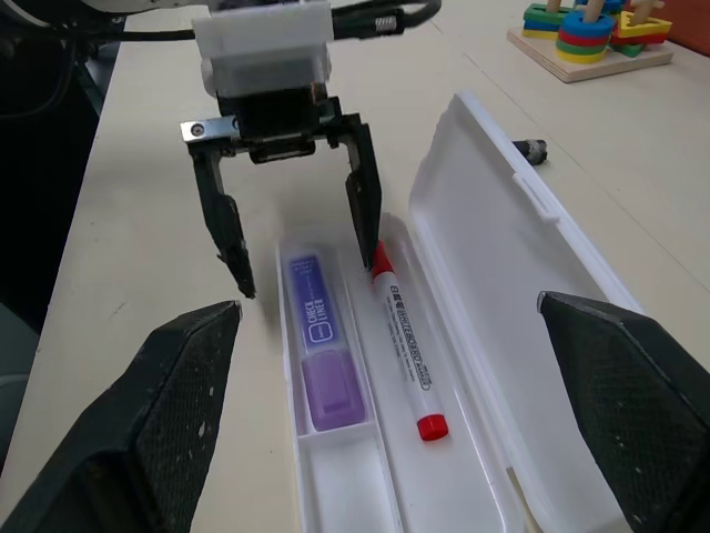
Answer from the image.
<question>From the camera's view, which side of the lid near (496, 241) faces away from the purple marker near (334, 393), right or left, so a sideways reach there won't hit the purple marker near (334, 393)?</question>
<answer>right</answer>
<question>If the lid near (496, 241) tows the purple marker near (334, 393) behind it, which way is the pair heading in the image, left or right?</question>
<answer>right</answer>
